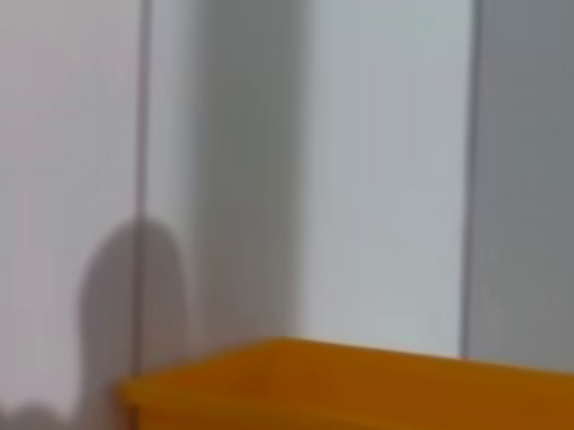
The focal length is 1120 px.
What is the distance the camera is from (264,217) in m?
0.639

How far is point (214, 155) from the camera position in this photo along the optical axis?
591mm

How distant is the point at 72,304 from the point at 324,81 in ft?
0.806

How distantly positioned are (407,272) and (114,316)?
1.053 feet

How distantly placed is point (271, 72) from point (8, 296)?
224 millimetres

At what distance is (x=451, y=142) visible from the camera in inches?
33.57

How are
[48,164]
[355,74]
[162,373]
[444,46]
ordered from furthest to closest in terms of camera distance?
[444,46]
[355,74]
[162,373]
[48,164]

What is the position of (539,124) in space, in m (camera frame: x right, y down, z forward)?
(0.190, -0.070, 0.869)

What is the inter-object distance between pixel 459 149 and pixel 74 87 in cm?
43.7

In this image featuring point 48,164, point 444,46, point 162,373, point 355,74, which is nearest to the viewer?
point 48,164

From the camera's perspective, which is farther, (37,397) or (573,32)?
(573,32)

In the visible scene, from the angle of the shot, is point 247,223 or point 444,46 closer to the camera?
point 247,223

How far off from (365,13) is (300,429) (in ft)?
1.069

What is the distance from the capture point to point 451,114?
84.9 cm

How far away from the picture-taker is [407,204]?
2.624ft

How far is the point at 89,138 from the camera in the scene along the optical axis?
1.657ft

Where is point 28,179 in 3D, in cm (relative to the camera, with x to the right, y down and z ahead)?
(-11.1, -1.5, 47.5)

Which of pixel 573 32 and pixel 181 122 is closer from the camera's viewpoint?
pixel 181 122

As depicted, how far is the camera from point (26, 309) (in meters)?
0.483

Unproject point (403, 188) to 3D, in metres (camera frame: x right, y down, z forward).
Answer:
(0.081, -0.019, 0.792)

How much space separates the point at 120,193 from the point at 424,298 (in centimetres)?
36.2

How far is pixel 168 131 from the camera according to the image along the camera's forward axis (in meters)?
0.555

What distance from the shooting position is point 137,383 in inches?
20.96
